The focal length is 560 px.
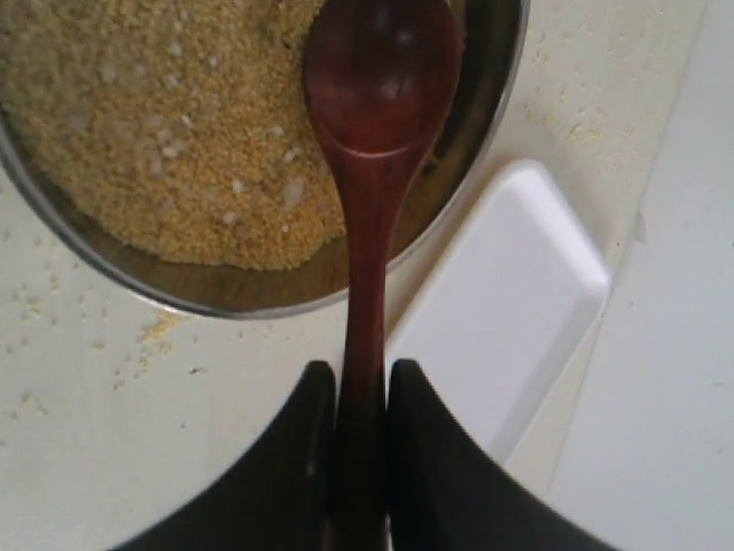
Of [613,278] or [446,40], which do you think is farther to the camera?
[613,278]

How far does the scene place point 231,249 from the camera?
0.152 m

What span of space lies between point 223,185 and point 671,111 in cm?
36.2

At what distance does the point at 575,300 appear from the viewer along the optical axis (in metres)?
0.405

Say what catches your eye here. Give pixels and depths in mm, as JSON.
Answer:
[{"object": "tray", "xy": [505, 311], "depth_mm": 349}, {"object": "millet", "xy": [150, 127], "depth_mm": 131}]

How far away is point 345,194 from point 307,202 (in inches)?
2.06

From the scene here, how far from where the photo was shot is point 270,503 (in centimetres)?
6.9

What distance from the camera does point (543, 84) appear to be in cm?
29.0

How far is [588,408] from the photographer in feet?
1.579

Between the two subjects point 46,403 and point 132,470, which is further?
point 132,470

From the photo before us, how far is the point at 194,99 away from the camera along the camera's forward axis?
0.138 meters

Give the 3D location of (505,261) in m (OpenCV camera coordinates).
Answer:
(0.081, 0.005, 0.328)

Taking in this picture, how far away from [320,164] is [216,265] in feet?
0.133

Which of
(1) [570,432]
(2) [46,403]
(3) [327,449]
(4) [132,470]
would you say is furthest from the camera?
(1) [570,432]

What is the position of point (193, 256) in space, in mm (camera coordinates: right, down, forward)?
(-43, 1, 143)

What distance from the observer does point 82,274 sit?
0.175 metres

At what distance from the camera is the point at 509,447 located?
1.352 ft

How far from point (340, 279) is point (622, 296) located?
1.158ft
